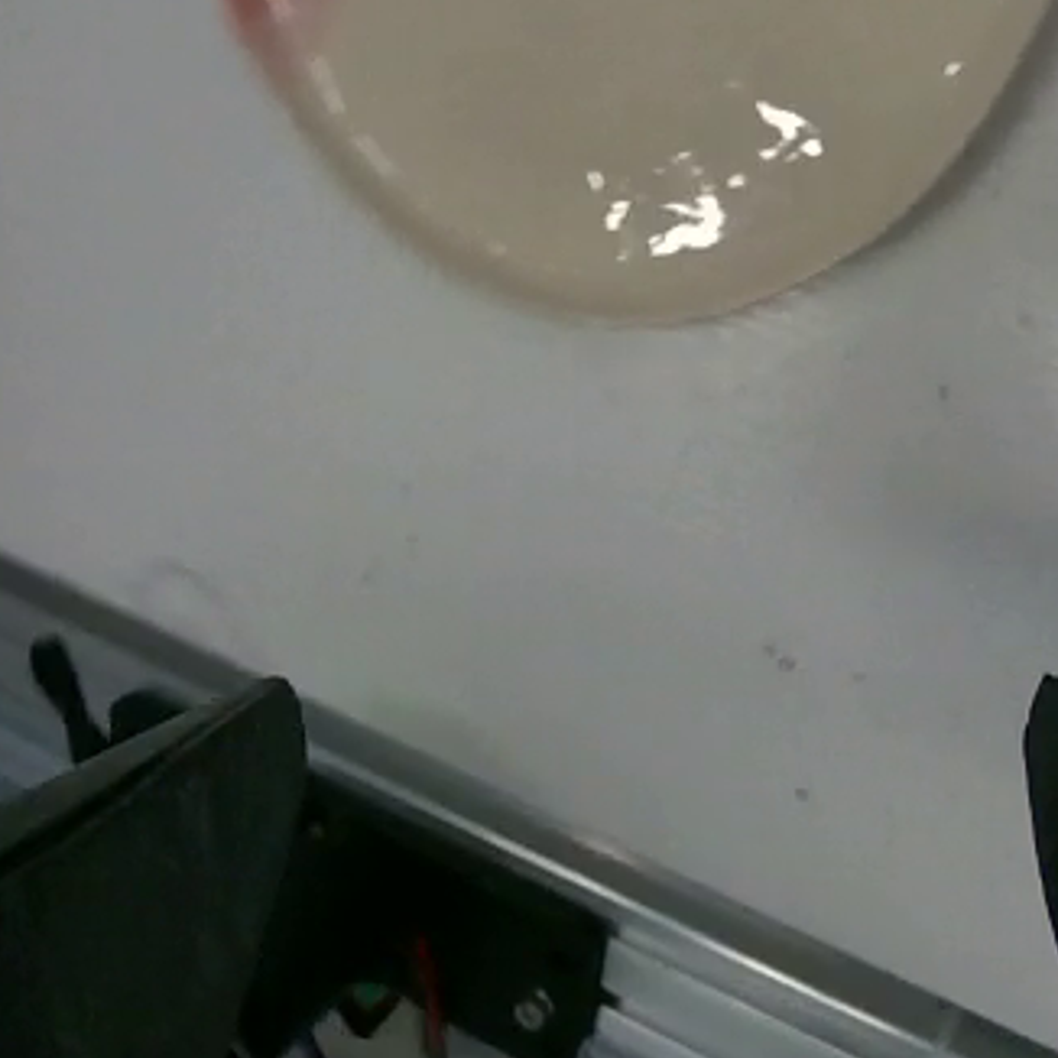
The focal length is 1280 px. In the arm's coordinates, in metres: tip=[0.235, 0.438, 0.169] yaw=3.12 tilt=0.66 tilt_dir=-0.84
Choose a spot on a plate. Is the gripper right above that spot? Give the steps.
Plate: pixel (647, 50)
Spot straight below the gripper: (1019, 394)
Gap right in the picture ≈ -0.085 m
Gap up in the picture ≈ 0.068 m
Picture right, in the arm's axes = (cos(yaw), sin(yaw)) = (cos(3.12), sin(3.12)) = (-1.000, 0.022)
Picture up, in the arm's axes = (-sin(yaw), cos(yaw)) = (-0.022, -1.000)
Move = gap right · picture right + gap up · picture up = -0.085 · (-1.000, 0.022) + 0.068 · (-0.022, -1.000) = (0.084, -0.070) m
Target = tip + move = (0.235, 0.438) + (0.084, -0.070) = (0.319, 0.368) m
Distance to move = √(0.084² + (-0.070)²) = 0.109 m
Lined up (within 0.02 m)? 0.109 ≥ 0.02, so no
